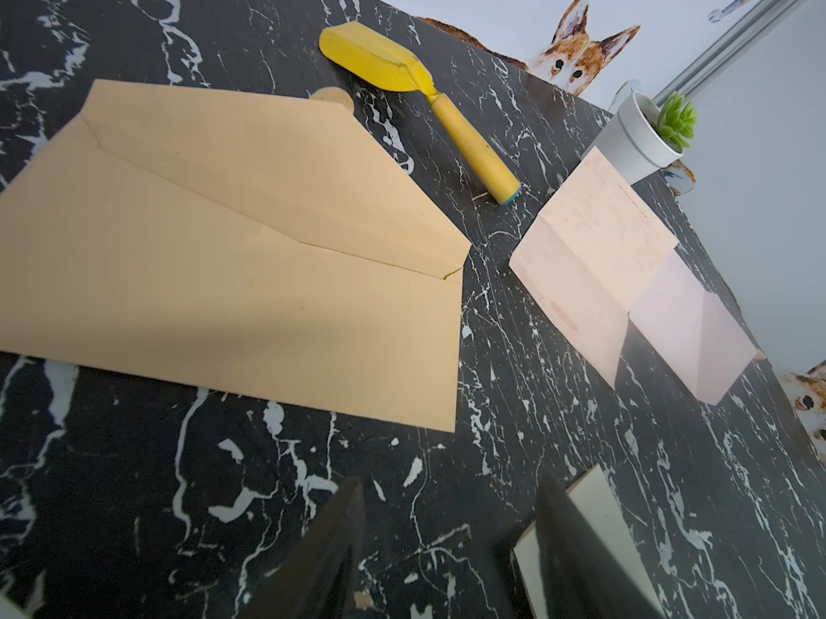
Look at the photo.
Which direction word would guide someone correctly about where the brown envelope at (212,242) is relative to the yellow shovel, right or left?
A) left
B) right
A)

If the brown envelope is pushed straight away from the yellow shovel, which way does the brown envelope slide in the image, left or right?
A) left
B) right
A)

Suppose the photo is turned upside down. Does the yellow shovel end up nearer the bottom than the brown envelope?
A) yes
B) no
A)

